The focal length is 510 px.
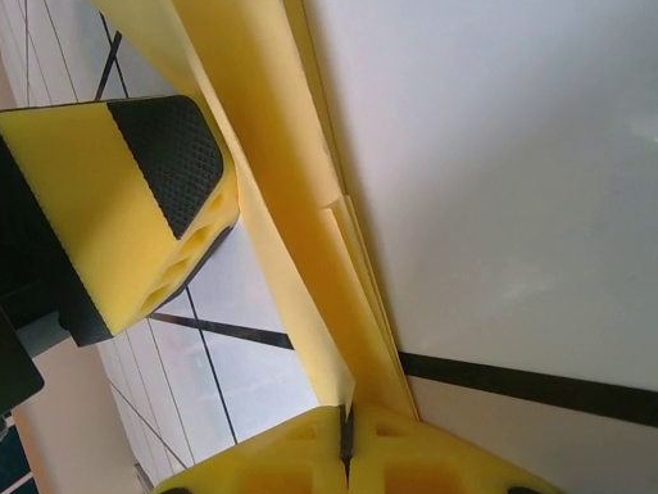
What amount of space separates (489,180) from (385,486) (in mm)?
40

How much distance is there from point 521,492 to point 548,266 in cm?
2.9

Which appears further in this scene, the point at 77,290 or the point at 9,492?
the point at 9,492

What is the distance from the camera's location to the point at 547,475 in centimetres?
6.3

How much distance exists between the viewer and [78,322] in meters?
0.126

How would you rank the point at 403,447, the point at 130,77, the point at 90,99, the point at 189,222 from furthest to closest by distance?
the point at 90,99 > the point at 130,77 > the point at 189,222 > the point at 403,447

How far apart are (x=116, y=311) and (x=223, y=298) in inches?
1.49

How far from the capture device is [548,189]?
0.169 ft

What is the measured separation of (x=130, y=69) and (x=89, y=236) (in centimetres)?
7.9

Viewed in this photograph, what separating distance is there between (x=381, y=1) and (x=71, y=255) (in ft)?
0.295

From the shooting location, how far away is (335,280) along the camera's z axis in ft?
0.275

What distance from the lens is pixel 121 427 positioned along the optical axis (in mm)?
663

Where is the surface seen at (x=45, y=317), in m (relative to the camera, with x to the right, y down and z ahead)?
(-0.076, 0.019, 0.136)

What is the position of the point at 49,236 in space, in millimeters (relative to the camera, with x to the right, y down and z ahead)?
(-64, -2, 116)

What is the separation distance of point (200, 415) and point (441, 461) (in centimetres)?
18.1

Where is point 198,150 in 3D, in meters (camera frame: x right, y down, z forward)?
(-0.024, -0.017, 0.092)

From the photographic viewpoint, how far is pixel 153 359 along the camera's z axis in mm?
294

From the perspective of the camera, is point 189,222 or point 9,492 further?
point 9,492

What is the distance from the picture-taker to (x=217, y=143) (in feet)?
0.295

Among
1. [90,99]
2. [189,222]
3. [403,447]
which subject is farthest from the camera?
[90,99]

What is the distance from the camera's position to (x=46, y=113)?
0.336 ft

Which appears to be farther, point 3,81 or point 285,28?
point 3,81

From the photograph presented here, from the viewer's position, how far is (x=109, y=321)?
121mm
